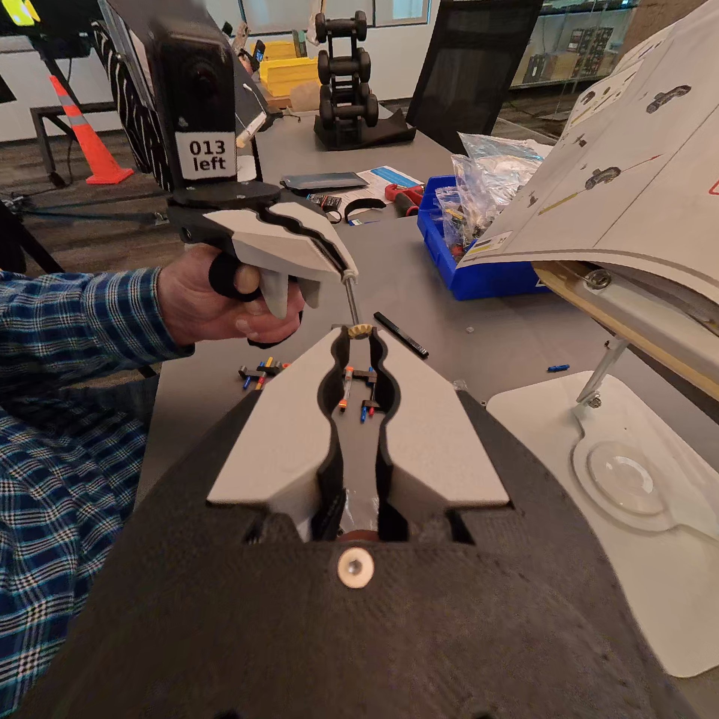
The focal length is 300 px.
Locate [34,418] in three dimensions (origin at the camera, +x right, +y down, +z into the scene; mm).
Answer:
(-346, 63, 321)

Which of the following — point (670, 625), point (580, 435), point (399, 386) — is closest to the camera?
point (399, 386)

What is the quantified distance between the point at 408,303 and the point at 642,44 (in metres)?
0.315

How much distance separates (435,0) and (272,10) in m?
1.995

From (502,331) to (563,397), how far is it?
11.3cm

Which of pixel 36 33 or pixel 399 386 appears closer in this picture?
pixel 399 386

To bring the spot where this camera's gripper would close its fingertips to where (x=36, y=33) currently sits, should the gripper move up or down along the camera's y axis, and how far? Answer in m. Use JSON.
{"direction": "up", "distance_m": 2.400}

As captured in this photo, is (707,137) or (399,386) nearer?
(399,386)

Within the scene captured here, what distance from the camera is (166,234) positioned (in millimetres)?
2089

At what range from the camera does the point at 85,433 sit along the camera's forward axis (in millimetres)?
317

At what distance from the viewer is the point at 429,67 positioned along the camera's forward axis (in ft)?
3.577

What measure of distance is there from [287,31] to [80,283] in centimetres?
514.7

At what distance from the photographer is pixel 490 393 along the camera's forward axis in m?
0.345

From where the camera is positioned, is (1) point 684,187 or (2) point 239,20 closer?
(1) point 684,187

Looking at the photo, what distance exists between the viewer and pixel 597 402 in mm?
303

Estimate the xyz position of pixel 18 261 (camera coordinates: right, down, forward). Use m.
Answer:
(-1.276, -0.368, 1.129)

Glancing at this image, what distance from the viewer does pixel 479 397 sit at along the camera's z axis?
0.342 m

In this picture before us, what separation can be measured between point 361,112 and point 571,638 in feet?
3.931

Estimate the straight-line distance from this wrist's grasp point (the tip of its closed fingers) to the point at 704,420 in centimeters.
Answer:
40.0

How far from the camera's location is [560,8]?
3.618 m

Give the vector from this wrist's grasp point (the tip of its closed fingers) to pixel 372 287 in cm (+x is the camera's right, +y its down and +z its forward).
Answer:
(1.9, -9.9, 32.7)

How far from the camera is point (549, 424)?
31.3 centimetres

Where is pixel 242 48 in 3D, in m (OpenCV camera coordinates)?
(-0.608, -1.613, 1.566)

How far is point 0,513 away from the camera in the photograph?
0.581ft

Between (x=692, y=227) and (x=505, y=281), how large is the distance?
303 mm

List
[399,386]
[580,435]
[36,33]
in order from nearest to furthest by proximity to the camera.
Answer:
[399,386], [580,435], [36,33]

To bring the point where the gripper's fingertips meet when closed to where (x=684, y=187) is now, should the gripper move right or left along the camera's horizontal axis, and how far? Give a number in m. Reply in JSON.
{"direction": "right", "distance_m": 0.154}
